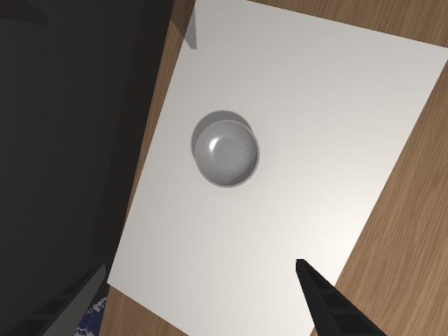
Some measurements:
In which lateral direction, left or right, does the spot at [335, 46] sit relative to the gripper?
Right
In the picture from the camera on the wrist, what's the up/down difference between the spot at [414, 334] and the gripper's direction line? Round it.
Down by 23 centimeters
Estimate the vertical offset, in the gripper's own frame, from the end-effector axis to the spot at [335, 46]. Round it.
Up by 16 centimeters
